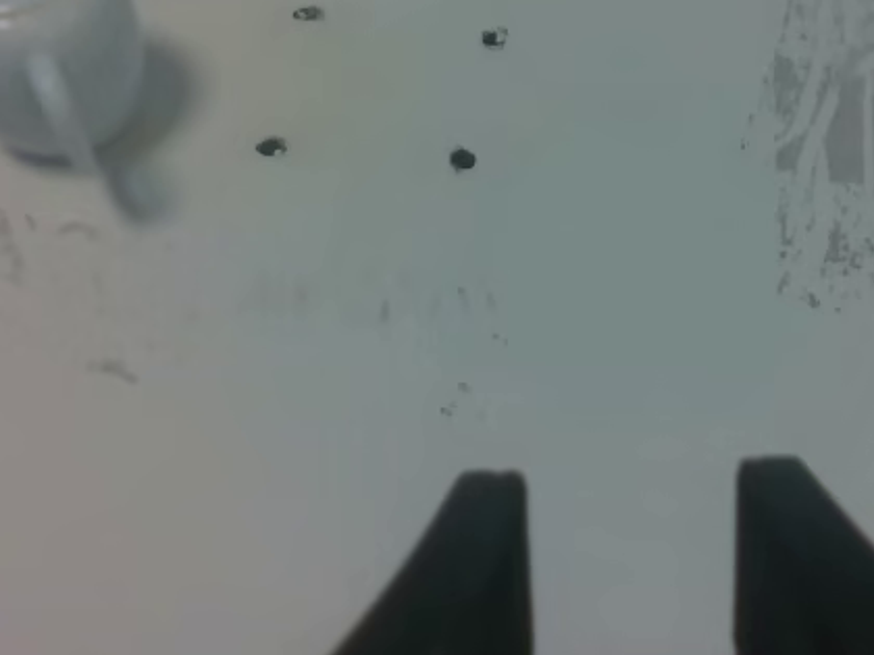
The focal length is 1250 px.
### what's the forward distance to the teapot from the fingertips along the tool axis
roughly 0.306m

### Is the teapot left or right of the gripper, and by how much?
left: 0.183m

